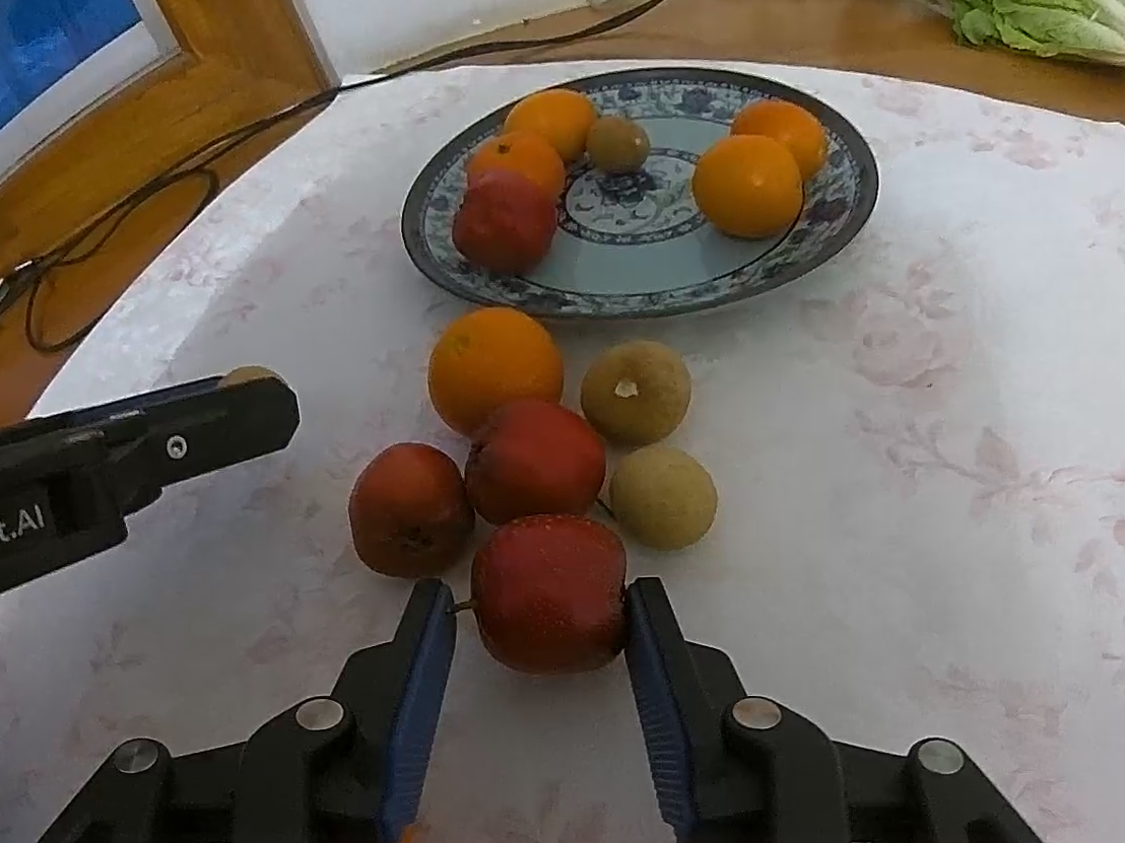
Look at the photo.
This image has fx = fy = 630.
Q1. the red apple, width
Round it. Tell me briefly.
A1. Edge to edge, the red apple spans 1 inch.

Q2. What distance is the red apple from the camera at? Round it. Answer in a sentence.
A2. The photo places the red apple at a depth of 4 inches.

Q3. What's the camera's distance to the plate? Round it. Answer in a sentence.
A3. The estimated depth of the plate from the camera is 7 inches.

